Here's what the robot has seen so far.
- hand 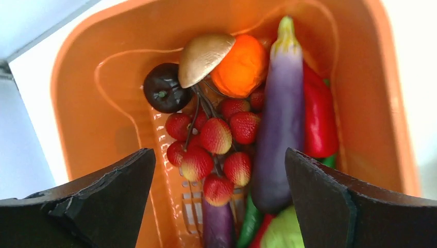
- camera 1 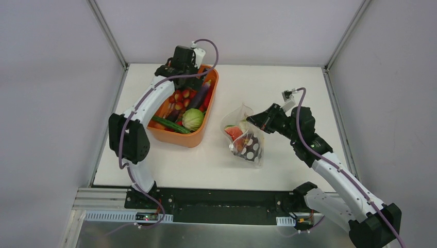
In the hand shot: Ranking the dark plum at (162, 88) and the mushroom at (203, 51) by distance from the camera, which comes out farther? dark plum
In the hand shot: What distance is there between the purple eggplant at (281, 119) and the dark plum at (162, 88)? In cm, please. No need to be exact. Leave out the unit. 15
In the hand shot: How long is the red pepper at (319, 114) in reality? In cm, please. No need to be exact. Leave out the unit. 8
